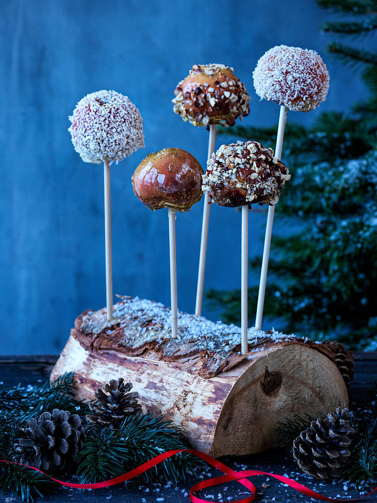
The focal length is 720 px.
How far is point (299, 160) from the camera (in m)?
0.858
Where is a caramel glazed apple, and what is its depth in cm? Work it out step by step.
Position in the image: (245, 175)
Endpoints: (203, 176), (288, 173)
Span in pixels = √((288 − 203)² + (176 − 173)²) = 85 px
Physical span ≈ 6.7 cm
Distance = focal length × physical span ÷ span in pixels = 720 × 6.7 ÷ 85 = 56.8 cm
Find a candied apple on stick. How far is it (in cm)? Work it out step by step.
Position in the image: (291, 93)
Endpoints: (256, 327), (297, 47)
Span in pixels = √((297 − 256)² + (327 − 47)²) = 283 px
Physical span ≈ 23.9 cm
Distance = focal length × physical span ÷ span in pixels = 720 × 23.9 ÷ 283 = 60.8 cm
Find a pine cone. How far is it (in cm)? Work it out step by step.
Position in the image: (50, 441)
Endpoints: (14, 460), (81, 424)
Span in pixels = √((81 − 14)² + (460 − 424)²) = 76 px
Physical span ≈ 5.9 cm
Distance = focal length × physical span ÷ span in pixels = 720 × 5.9 ÷ 76 = 55.9 cm
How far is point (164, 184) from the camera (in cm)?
59.9
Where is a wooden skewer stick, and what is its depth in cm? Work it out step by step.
Position in the image: (269, 227)
Endpoints: (258, 329), (282, 104)
Span in pixels = √((282 − 258)² + (329 − 104)²) = 226 px
Physical span ≈ 20.4 cm
Distance = focal length × physical span ÷ span in pixels = 720 × 20.4 ÷ 226 = 65.0 cm
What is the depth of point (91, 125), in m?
0.636
